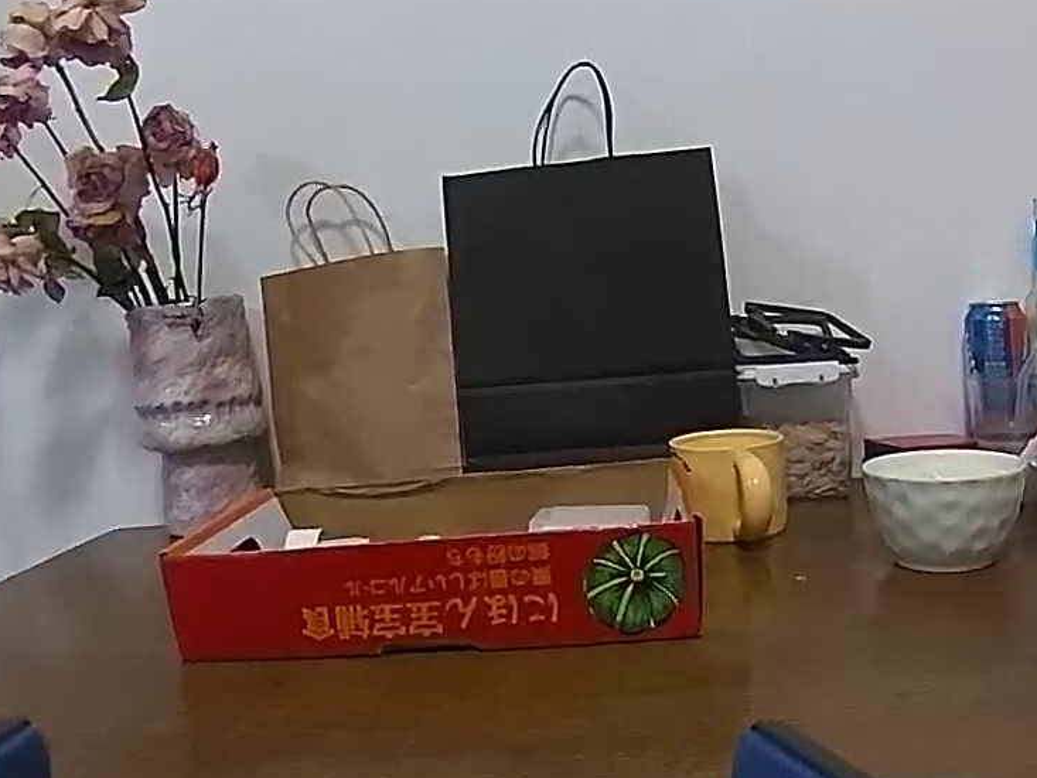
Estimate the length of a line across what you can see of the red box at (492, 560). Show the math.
Real span ≈ 32.1 cm
Endpoints: (165, 581), (699, 548)
Span in pixels = √((699 − 165)² + (581 − 548)²) = 535 px
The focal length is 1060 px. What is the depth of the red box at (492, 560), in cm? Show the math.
Depth = focal length × real span ÷ span in pixels = 1060 × 32.1 ÷ 535 = 63.6 cm
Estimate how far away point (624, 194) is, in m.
0.898
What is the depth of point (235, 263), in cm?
111.6
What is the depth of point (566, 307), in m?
0.928
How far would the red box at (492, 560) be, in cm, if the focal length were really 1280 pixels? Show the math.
Depth = focal length × real span ÷ span in pixels = 1280 × 32.1 ÷ 535 = 76.8 cm
